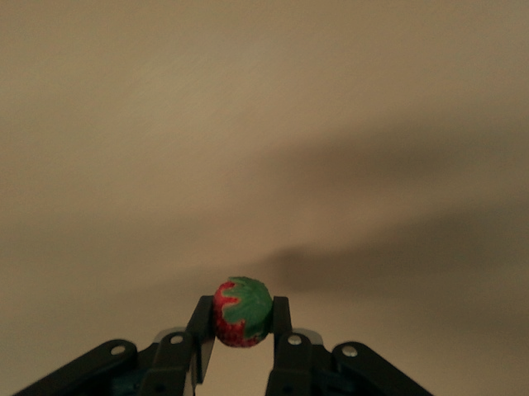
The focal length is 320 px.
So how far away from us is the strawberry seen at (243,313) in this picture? 5.3 inches
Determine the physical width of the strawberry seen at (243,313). 1.0 inches
